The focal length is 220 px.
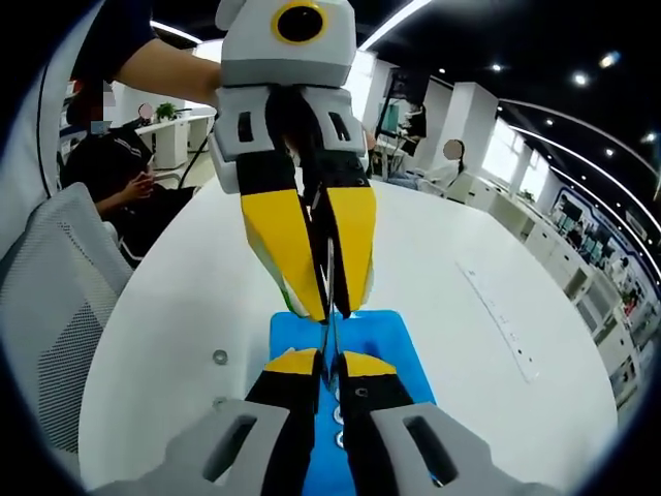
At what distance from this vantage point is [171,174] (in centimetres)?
82.9

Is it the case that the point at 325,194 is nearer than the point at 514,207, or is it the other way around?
the point at 325,194

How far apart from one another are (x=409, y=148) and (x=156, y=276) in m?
2.372

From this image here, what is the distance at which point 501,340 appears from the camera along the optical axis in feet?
0.837

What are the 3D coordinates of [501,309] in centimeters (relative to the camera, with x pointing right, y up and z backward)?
(32.5, -11.0, -31.8)

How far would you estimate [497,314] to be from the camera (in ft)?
1.000

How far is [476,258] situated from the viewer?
457 millimetres

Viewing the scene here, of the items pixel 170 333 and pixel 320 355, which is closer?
pixel 320 355

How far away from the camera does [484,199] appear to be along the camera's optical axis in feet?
8.103

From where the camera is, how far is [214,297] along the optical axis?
22.9 cm

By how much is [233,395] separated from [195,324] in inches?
3.49

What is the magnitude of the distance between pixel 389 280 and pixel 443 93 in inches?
191.15

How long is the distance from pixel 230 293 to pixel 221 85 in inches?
8.68

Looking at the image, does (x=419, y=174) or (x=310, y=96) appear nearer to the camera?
(x=310, y=96)

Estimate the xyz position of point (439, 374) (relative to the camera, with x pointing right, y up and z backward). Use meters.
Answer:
(0.125, -0.143, -0.204)

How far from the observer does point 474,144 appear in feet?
10.251

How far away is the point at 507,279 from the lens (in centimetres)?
41.4
